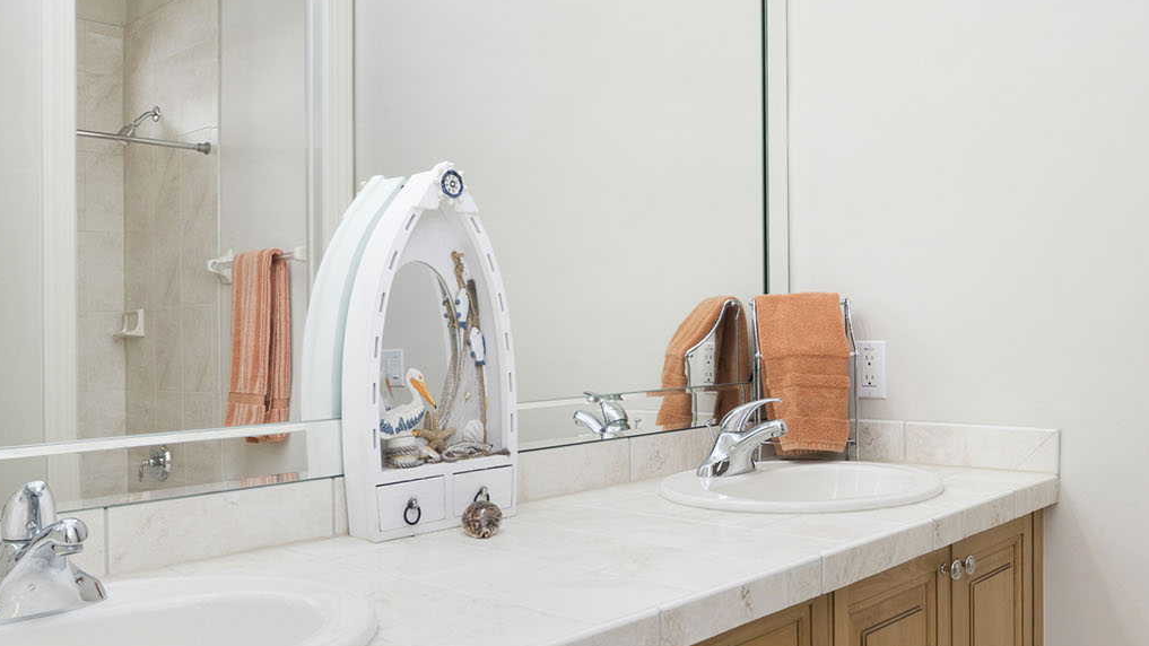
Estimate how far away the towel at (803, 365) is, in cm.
154.5
